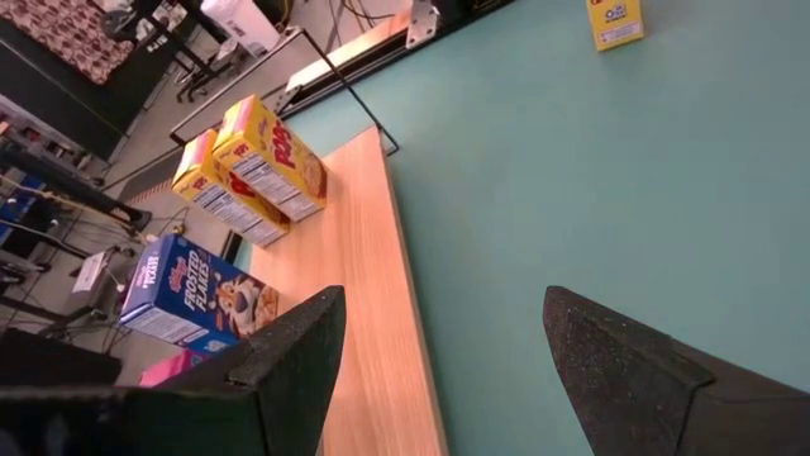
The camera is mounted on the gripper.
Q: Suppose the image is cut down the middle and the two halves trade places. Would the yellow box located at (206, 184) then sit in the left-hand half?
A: No
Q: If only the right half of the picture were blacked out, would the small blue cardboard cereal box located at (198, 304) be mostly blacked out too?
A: No
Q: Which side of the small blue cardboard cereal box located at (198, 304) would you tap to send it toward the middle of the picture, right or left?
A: Left
